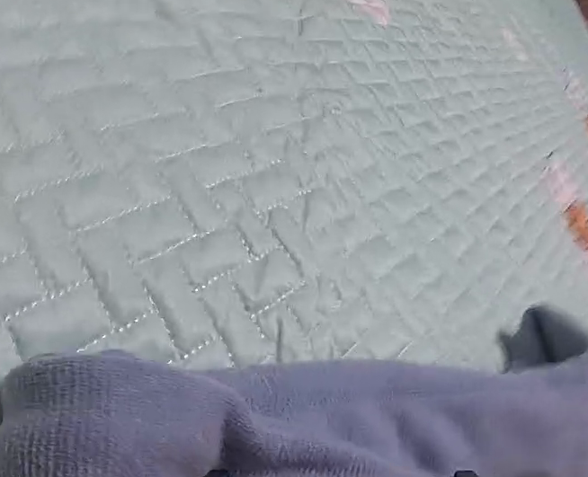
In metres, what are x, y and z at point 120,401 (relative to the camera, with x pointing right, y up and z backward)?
(-0.039, -0.035, -0.141)

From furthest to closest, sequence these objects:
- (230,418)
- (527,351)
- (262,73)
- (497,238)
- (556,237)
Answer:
(556,237) > (497,238) > (527,351) > (262,73) > (230,418)

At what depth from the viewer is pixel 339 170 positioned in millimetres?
300

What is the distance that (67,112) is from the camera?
200mm

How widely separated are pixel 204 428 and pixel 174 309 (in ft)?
0.17

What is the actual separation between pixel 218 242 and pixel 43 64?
3.29 inches

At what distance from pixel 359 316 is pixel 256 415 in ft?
0.32

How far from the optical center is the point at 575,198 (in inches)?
24.43

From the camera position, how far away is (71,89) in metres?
0.20

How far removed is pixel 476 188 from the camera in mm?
422

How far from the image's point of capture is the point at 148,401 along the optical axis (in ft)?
0.48

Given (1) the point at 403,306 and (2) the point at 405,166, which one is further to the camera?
(2) the point at 405,166

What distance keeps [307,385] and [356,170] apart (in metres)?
0.14

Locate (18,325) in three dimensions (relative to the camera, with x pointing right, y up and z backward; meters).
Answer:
(-0.069, -0.020, -0.155)

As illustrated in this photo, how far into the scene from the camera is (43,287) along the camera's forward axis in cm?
16.6

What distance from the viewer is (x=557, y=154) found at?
64.4cm

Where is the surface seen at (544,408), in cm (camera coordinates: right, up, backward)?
(10.4, -6.9, -25.8)

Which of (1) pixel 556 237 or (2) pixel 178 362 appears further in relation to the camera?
(1) pixel 556 237

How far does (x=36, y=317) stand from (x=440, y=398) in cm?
13.9

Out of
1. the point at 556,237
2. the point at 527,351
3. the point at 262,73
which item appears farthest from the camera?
the point at 556,237

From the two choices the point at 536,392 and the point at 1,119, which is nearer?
the point at 1,119

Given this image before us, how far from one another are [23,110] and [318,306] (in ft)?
0.41

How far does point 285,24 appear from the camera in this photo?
0.33m
